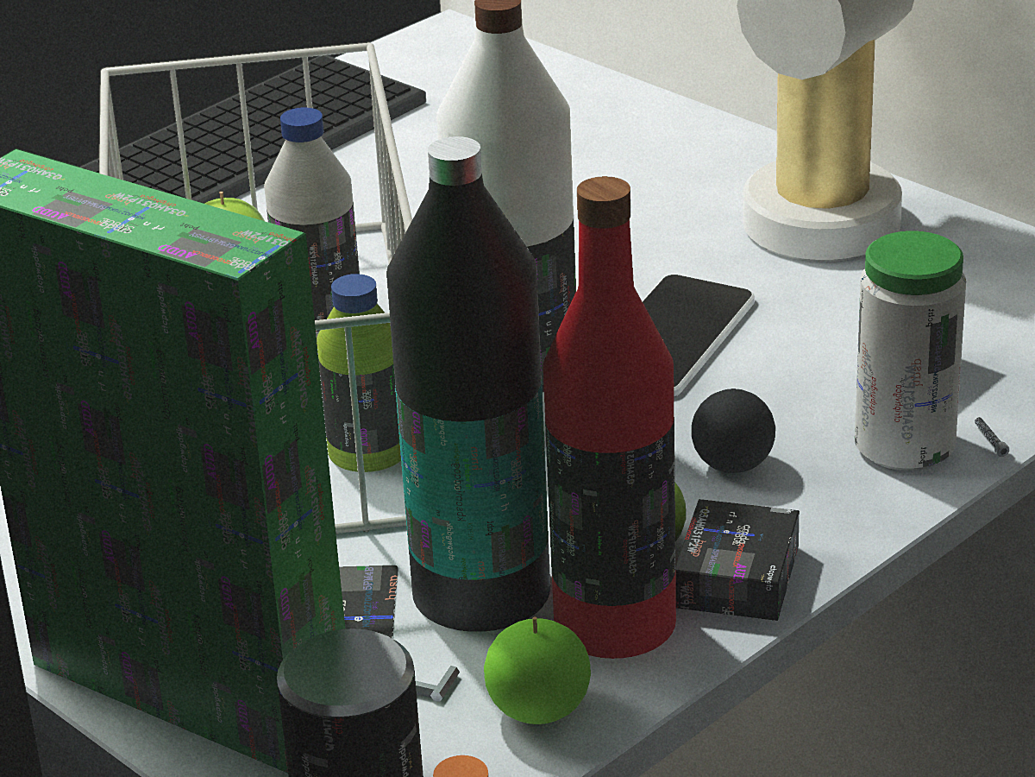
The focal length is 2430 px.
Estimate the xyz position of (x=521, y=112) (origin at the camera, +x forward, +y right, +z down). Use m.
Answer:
(1.561, 0.002, -0.177)

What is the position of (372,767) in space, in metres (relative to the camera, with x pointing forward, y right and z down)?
(1.301, -0.078, 0.202)

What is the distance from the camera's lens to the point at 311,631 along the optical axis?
1.371m

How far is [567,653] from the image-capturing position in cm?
140.5

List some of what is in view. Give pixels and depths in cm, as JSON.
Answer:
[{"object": "bottle", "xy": [469, 402], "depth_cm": 141.9}]

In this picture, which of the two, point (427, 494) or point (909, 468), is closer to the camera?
point (427, 494)

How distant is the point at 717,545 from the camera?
1.524 m

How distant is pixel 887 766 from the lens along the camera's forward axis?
2318 mm

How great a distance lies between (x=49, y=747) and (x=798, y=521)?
5.132ft

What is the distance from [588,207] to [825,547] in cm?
34.0

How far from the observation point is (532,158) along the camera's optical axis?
5.154ft

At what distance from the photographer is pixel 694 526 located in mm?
1542

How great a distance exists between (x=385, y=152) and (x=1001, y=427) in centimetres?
49.9

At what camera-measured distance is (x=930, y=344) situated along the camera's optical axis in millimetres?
1579

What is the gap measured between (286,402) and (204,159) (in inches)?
31.14

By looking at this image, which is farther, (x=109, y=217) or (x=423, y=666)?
(x=423, y=666)

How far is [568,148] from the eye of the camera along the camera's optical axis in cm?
159.8

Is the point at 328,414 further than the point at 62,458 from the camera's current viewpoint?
Yes
